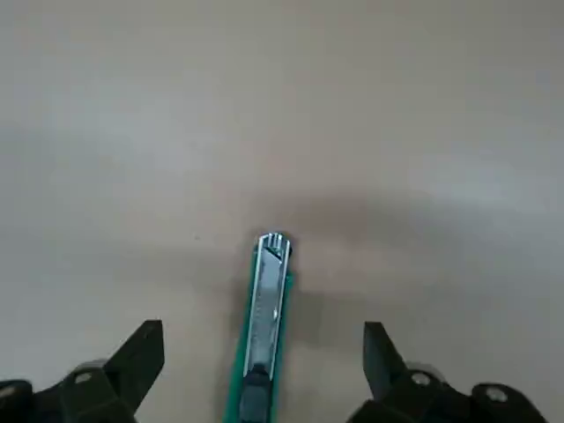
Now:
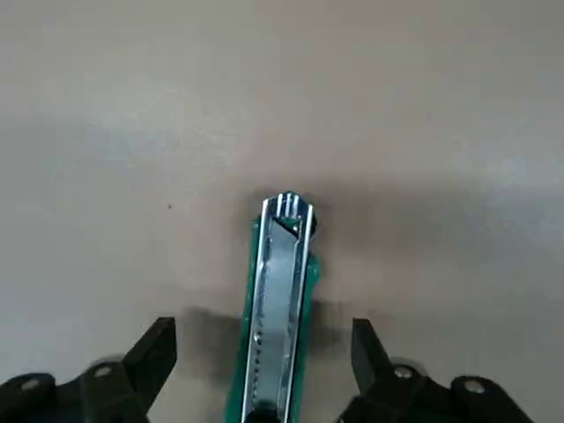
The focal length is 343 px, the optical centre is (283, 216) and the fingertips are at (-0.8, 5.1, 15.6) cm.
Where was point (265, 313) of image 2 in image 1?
[260, 304]
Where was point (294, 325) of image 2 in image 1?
[278, 315]
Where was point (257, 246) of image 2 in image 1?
[255, 266]
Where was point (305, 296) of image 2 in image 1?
[285, 297]
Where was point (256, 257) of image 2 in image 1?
[254, 273]
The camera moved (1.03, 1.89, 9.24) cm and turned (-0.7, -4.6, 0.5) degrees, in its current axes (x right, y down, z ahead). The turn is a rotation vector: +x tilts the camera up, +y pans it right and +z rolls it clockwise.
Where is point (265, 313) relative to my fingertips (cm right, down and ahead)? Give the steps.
Match in image 1: (260, 304)
Lens distortion: small
Corrected for the turn = (260, 304) rotated by (0.7, 4.6, -0.5) degrees = (288, 299)
Shift in x = 288 - 265 = 23 px
Pixels from centre = 288 - 283 = 5 px
Depth = (focal length · move right - pixels from centre · move ahead) / shift = (343 · 1.03 - 5 · 9.24) / 23 = (353.29 - 46.2) / 23 = 307.09 / 23 = 13.4 cm
Right of the camera = (x - centre x) · depth / focal length = (265 - 283) · 13.4 / 343 = -0.7 cm
Down from the camera = (y - centre y) · depth / focal length = (313 - 216) · 13.4 / 343 = 3.8 cm
From the fingertips = (right, down, depth) - fingertips = (-0.7, 3.8, 13.4) - (-0.8, 5.1, 15.6) = (0.1, -1.3, -2.2) cm
Between the fingers? maybe
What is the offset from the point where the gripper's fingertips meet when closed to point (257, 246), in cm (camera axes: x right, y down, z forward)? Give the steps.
Match in image 1: (255, 266)
Lens distortion: small
Corrected for the turn = (255, 266) rotated by (0.7, 4.6, -0.5) degrees = (283, 262)
Shift in x = 283 - 257 = 26 px
Pixels from centre = 283 - 283 = 0 px
Depth = (focal length · move right - pixels from centre · move ahead) / shift = (343 · 1.03 - 0 · 9.24) / 26 = (353.29 - 0) / 26 = 353.29 / 26 = 13.6 cm
Right of the camera = (x - centre x) · depth / focal length = (257 - 283) · 13.6 / 343 = -1.0 cm
Down from the camera = (y - centre y) · depth / focal length = (246 - 216) · 13.6 / 343 = 1.2 cm
From the fingertips = (right, down, depth) - fingertips = (-1.0, 1.2, 13.6) - (-0.8, 5.1, 15.6) = (-0.2, -3.9, -2.0) cm
Between the fingers? no
